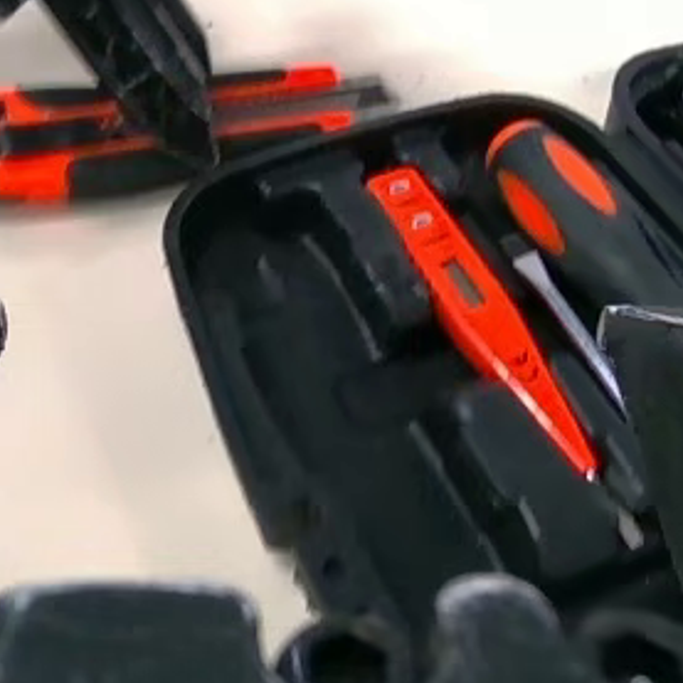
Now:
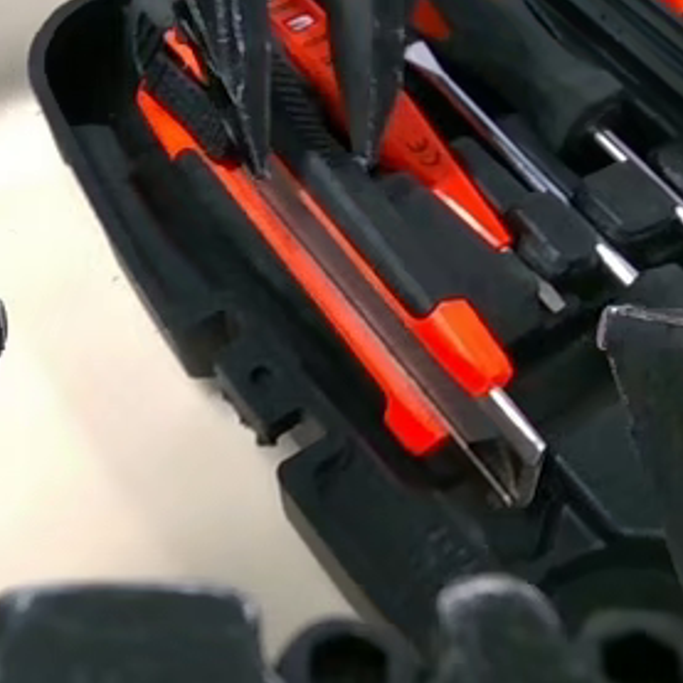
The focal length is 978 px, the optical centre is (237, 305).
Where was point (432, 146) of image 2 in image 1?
[532, 360]
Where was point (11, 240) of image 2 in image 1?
[120, 385]
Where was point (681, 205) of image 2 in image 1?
out of view
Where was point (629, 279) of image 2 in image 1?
out of view
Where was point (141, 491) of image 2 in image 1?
hidden
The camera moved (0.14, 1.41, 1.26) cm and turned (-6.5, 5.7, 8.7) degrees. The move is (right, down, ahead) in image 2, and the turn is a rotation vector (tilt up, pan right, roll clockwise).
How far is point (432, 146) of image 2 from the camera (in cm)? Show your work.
Match in image 1: (532, 360)
Lens distortion: small
Without the rotation = (532, 360) rotated by (6.5, -5.7, -8.7) degrees = (426, 212)
Disparity in y = 212 − 146 = 66 px
Pixels from centre = 212 − 305 = -93 px
Depth = (focal length × move down − pixels from centre × move ahead) / disparity = (978 × 1.41 − (-93) × 1.26) / 66 = (1378.98 − (-117.18)) / 66 = 1496.16 / 66 = 22.7 cm
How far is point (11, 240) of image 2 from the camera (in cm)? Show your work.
Match in image 1: (120, 385)
Lens distortion: small
Without the rotation = (120, 385) rotated by (6.5, -5.7, -8.7) degrees = (26, 299)
Disparity in y = 299 − 240 = 59 px
Pixels from centre = 299 − 305 = -6 px
Depth = (focal length × move down − pixels from centre × move ahead) / disparity = (978 × 1.41 − (-6) × 1.26) / 59 = (1378.98 − (-7.56)) / 59 = 1386.54 / 59 = 23.5 cm
